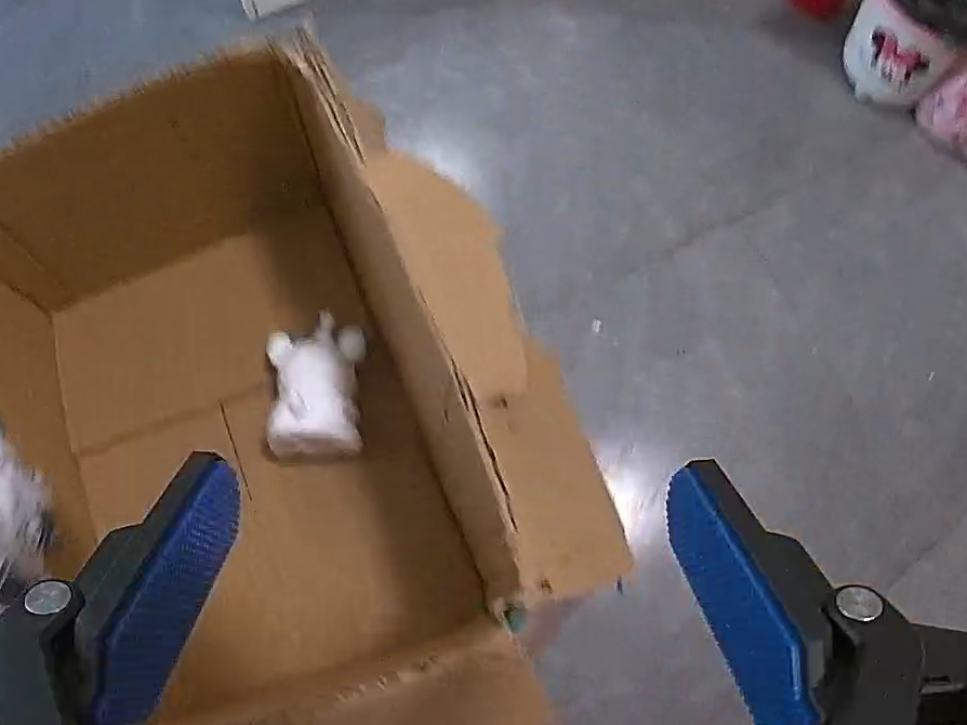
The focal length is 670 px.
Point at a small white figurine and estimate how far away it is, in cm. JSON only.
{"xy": [313, 393], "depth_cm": 33.4}
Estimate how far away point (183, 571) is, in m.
0.09
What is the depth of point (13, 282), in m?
0.36
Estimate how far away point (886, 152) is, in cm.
102.4
